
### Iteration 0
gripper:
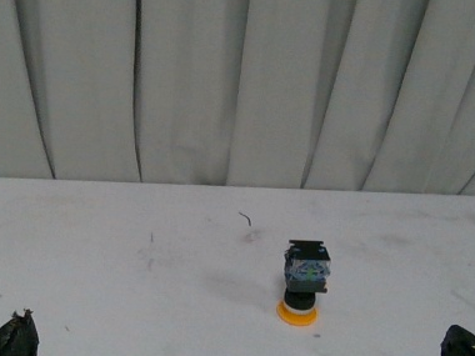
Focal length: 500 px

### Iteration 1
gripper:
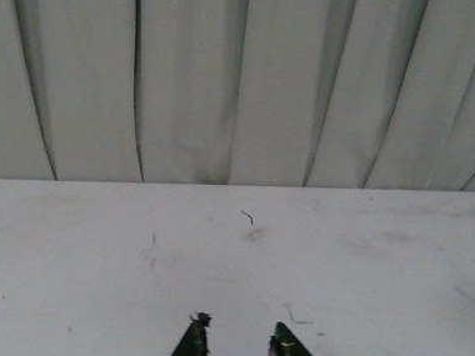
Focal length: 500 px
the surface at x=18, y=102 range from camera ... 60 cm.
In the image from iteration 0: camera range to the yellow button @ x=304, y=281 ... 45 cm.
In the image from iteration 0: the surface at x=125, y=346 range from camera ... 42 cm.
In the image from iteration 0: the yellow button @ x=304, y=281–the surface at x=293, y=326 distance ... 5 cm.
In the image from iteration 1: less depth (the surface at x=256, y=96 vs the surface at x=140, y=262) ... The surface at x=140, y=262.
